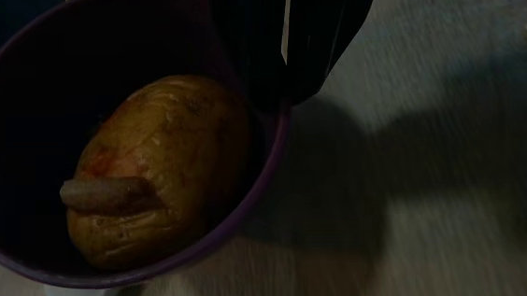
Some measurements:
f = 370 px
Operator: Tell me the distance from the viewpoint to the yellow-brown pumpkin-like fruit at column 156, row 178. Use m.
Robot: About 0.102 m.
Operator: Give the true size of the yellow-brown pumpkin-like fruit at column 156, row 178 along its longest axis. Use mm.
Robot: About 67 mm.
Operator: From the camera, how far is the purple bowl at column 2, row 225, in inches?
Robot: About 4.1 in.
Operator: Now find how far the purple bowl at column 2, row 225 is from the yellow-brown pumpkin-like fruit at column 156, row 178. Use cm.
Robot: About 4.6 cm.
